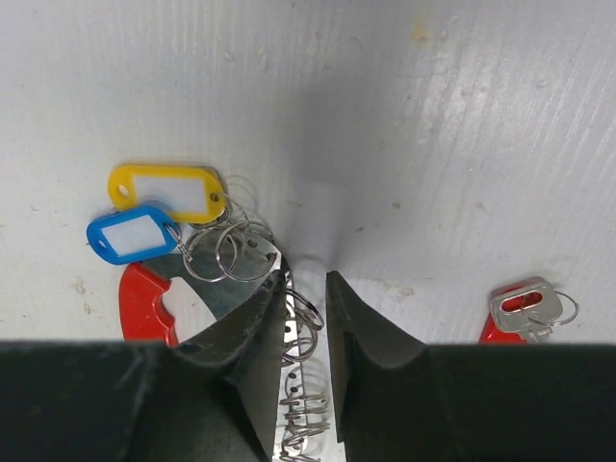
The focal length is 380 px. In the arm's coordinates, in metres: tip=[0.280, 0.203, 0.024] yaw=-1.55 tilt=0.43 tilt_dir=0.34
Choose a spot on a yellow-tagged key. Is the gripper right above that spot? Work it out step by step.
Yellow-tagged key: at (189, 192)
Where the gripper would land: (308, 268)
Gap right in the image ≈ -0.047 m
Gap up in the image ≈ 0.032 m
Image right, in the arm's axes = (cos(yaw), sin(yaw)) = (cos(-1.55), sin(-1.55)) = (0.021, -1.000)
Image up, in the arm's axes = (-sin(yaw), cos(yaw)) = (1.000, 0.021)
Move = gap right * image right + gap up * image up = -0.047 * (0.021, -1.000) + 0.032 * (1.000, 0.021) = (0.031, 0.048) m
New position = tip + move = (0.280, 0.203) + (0.031, 0.048) = (0.311, 0.251) m
Distance to move = sqrt(0.031^2 + 0.048^2) = 0.057 m
Lined up (within 0.02 m)? 0.057 >= 0.02, so no
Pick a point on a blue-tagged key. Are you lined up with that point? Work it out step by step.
Blue-tagged key: at (140, 233)
Where the gripper would land: (308, 268)
Gap right in the image ≈ -0.071 m
Gap up in the image ≈ 0.013 m
Image right, in the arm's axes = (cos(yaw), sin(yaw)) = (cos(-1.55), sin(-1.55)) = (0.021, -1.000)
Image up, in the arm's axes = (-sin(yaw), cos(yaw)) = (1.000, 0.021)
Move = gap right * image right + gap up * image up = -0.071 * (0.021, -1.000) + 0.013 * (1.000, 0.021) = (0.012, 0.071) m
New position = tip + move = (0.280, 0.203) + (0.012, 0.071) = (0.292, 0.274) m
Distance to move = sqrt(0.012^2 + 0.071^2) = 0.072 m
Lined up (within 0.02 m)? 0.072 >= 0.02, so no
